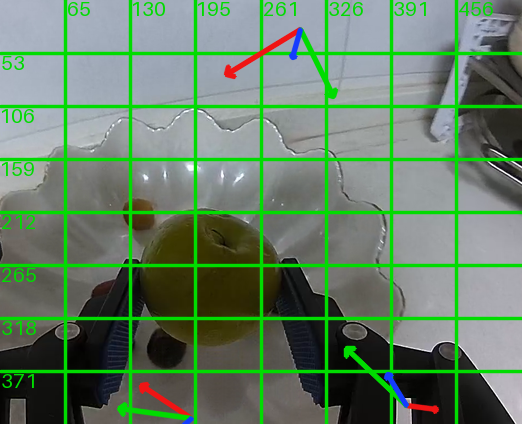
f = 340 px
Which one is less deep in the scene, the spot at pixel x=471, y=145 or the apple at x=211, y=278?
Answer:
Closer: the apple at x=211, y=278
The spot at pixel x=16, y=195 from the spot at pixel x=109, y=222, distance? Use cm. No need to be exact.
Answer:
About 8 cm.
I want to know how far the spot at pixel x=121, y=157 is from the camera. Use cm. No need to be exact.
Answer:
I'd say 27 cm.
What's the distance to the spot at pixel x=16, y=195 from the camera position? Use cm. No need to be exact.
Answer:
It's 21 cm away.
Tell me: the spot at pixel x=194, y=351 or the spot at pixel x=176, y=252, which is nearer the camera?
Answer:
Pretty sure it's the spot at pixel x=176, y=252.
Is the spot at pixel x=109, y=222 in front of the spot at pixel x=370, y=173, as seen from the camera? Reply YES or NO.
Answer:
YES
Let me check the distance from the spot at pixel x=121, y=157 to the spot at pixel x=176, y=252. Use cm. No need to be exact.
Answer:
They're about 20 cm apart.
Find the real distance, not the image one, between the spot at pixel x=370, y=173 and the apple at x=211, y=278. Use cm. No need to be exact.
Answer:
About 28 cm, straight-line.
